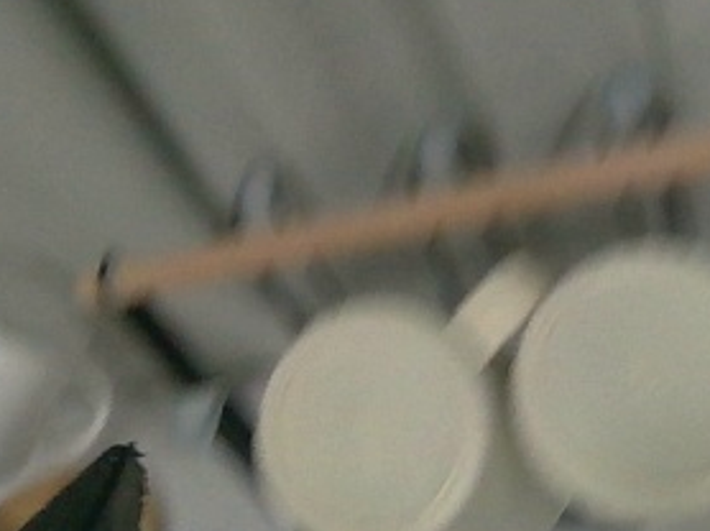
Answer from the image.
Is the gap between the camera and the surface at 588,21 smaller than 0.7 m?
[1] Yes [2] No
[1]
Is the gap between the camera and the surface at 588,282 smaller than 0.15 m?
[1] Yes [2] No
[2]
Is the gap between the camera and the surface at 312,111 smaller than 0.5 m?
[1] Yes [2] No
[1]
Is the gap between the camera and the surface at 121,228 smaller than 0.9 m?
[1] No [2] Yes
[2]
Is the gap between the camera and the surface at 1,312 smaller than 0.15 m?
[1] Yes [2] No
[2]
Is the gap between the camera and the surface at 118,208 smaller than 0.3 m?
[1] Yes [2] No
[2]
